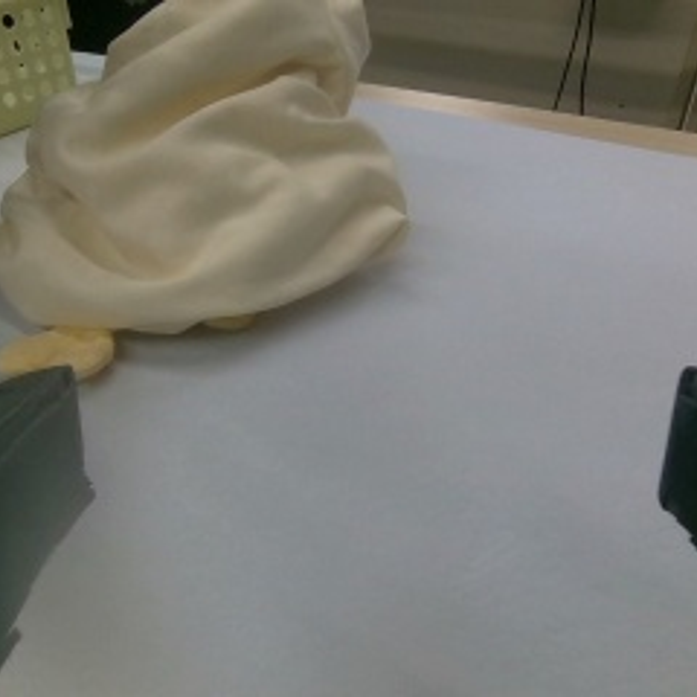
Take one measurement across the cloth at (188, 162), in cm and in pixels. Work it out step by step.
Physical size: about 15.6 cm
Edges: (4, 202), (365, 124)
Size in the image = sqrt((365 - 4)^2 + (202 - 124)^2) = 369 px
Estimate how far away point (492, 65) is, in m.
1.387
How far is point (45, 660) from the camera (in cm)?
14.9
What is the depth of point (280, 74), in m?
0.249
